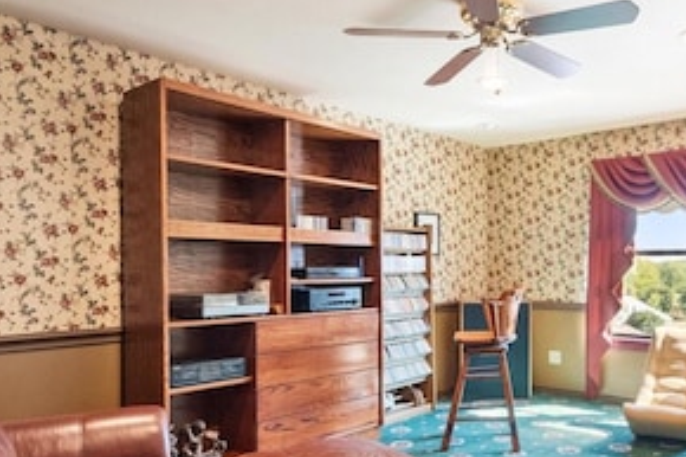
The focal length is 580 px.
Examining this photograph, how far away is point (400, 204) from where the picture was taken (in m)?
5.05

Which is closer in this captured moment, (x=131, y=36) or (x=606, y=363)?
(x=131, y=36)

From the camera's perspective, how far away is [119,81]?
3674 millimetres

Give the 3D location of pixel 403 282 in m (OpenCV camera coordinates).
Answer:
(0.53, 0.45, 4.66)

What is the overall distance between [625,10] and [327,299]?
2.49 meters

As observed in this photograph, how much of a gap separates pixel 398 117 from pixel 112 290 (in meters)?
2.45

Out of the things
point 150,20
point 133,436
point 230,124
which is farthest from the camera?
point 230,124

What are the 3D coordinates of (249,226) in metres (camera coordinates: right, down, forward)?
(-0.49, 0.01, 3.72)

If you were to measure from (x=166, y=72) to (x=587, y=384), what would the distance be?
395 centimetres

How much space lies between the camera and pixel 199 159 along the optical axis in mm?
3596

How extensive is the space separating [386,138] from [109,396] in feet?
9.09

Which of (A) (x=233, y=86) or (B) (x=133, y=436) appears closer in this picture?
(B) (x=133, y=436)

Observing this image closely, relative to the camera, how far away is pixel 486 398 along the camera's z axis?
4824 millimetres

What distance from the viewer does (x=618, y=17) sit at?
83.0 inches

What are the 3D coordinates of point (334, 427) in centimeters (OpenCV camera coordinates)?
(-1, 129, 376)

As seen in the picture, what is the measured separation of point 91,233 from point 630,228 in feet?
12.7

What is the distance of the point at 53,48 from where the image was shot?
3.47 meters

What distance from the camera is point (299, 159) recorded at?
4.35m

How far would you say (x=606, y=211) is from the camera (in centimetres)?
471

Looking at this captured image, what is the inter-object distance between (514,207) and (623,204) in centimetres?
115

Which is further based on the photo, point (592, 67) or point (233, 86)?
point (233, 86)

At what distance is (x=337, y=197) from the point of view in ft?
14.6

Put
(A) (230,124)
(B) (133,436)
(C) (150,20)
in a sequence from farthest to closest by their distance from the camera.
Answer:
(A) (230,124), (C) (150,20), (B) (133,436)
